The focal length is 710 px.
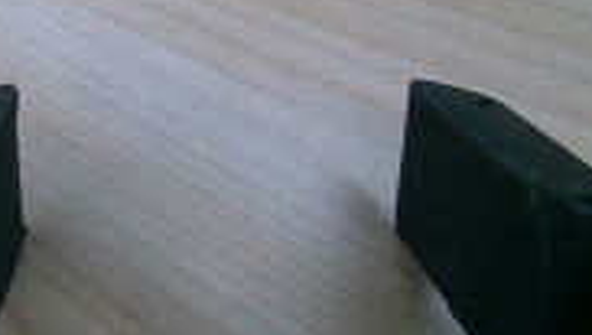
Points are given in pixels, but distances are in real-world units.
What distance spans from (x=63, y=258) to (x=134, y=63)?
0.036 metres

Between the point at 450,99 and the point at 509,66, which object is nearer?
the point at 450,99

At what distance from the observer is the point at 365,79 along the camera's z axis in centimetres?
12.7

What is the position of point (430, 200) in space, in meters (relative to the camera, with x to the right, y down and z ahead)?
(0.015, 0.004, 0.090)

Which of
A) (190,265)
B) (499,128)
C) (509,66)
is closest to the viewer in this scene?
(499,128)

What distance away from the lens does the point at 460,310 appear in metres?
0.086

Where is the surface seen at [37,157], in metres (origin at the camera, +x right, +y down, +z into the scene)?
(-0.042, -0.001, 0.110)

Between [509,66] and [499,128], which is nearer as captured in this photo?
[499,128]

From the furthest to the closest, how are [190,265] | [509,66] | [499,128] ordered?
[509,66]
[190,265]
[499,128]

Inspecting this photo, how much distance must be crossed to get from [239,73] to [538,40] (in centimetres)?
5.5

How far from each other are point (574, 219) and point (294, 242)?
50 millimetres

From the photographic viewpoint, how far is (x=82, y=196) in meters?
0.109

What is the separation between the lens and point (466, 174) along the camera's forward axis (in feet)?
0.272

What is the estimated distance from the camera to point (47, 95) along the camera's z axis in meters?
0.114

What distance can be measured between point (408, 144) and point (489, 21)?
0.053 meters

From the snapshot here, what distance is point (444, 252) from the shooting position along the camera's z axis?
0.291ft

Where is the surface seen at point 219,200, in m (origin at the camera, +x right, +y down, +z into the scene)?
(-0.012, 0.005, 0.113)

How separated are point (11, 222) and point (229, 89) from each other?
0.154ft

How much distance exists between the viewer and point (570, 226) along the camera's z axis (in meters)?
0.070

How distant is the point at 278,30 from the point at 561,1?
5.4 centimetres

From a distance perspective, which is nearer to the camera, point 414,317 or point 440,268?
point 440,268

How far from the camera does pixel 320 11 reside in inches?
5.18

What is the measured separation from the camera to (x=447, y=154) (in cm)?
8.6
